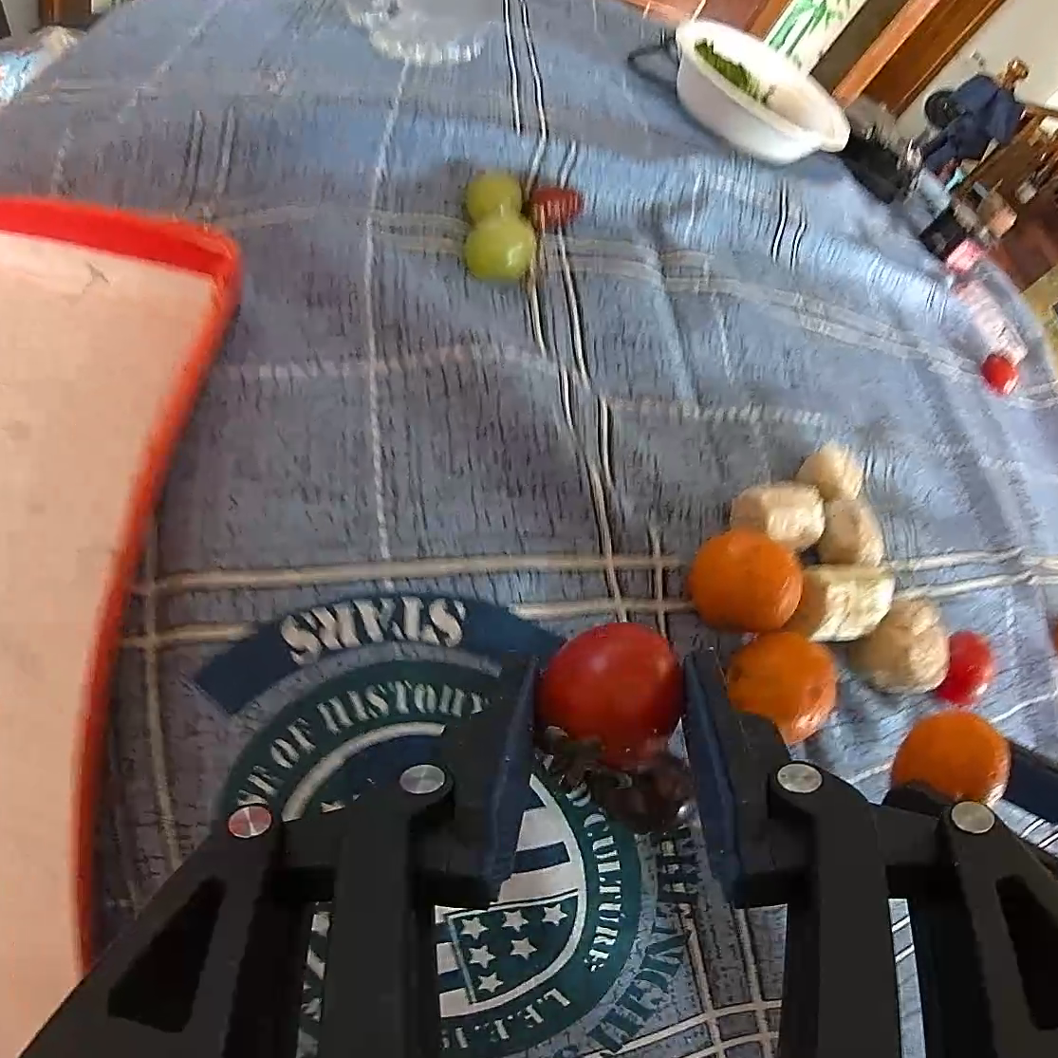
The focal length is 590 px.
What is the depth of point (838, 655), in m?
0.21
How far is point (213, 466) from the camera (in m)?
0.14
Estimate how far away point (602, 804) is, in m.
0.14
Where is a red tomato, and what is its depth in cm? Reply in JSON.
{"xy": [614, 688], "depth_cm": 10.5}
